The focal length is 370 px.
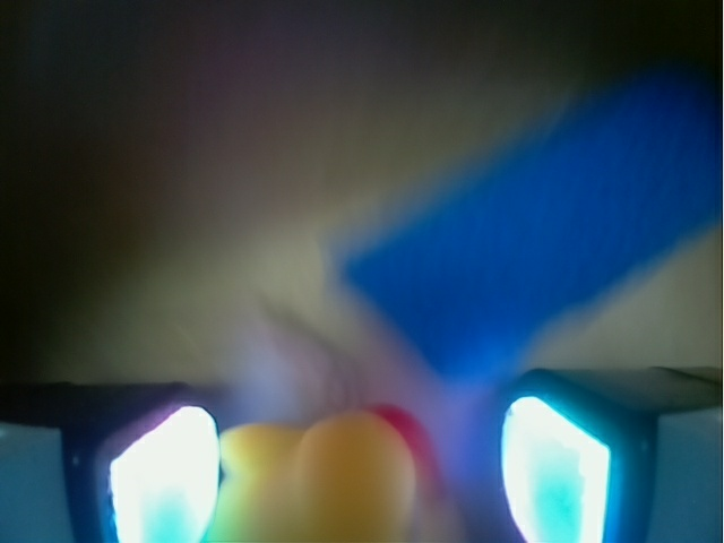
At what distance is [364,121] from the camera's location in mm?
71

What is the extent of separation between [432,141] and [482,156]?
0.011 m

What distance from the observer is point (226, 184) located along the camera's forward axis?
72 mm

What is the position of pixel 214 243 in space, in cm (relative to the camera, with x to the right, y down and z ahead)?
(-2.6, -0.7, 7.4)

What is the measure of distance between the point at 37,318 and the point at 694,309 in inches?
5.39

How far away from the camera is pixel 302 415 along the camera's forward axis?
79 mm

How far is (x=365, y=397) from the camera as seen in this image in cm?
7.8

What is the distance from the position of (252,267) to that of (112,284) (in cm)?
2.9

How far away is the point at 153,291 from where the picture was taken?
7.5cm

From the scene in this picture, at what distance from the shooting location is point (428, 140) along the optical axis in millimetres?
73

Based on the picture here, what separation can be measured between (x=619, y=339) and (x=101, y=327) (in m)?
0.105

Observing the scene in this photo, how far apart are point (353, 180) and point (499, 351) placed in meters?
0.045

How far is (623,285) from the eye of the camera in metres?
0.071

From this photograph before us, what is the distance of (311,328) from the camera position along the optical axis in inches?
3.06

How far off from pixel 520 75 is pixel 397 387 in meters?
0.066

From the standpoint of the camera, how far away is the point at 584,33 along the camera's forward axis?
67mm

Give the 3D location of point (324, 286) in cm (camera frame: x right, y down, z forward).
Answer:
(-0.4, 0.2, 7.7)

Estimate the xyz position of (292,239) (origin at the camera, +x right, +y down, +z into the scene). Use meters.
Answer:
(-0.010, -0.008, 0.075)
